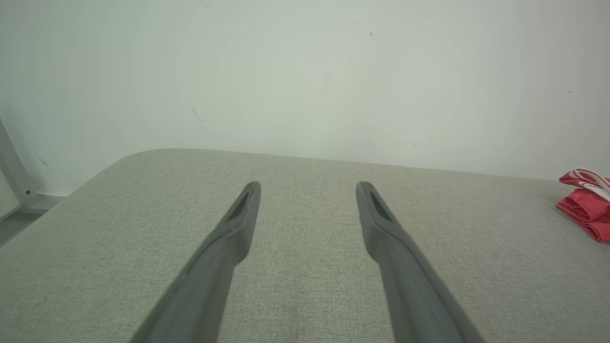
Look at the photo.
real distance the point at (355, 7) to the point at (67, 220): 60 cm.
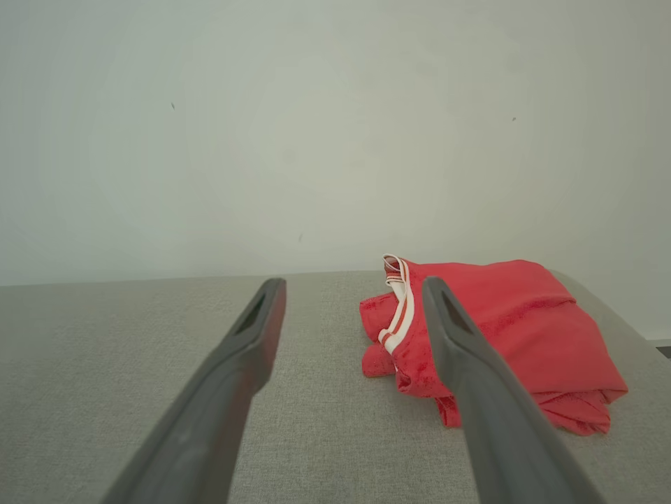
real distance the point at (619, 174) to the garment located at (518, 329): 51 cm.
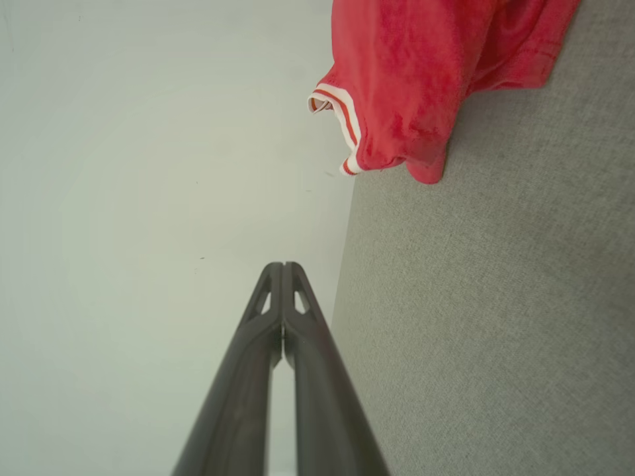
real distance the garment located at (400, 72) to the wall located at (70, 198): 56 cm.
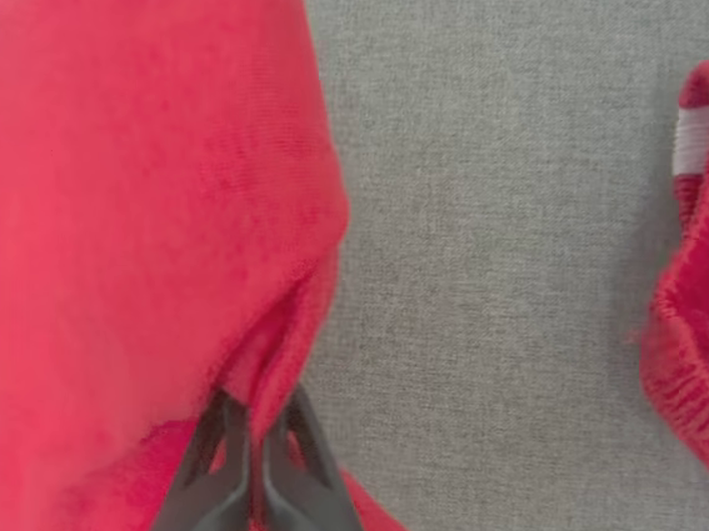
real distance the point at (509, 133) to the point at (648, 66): 4 cm.
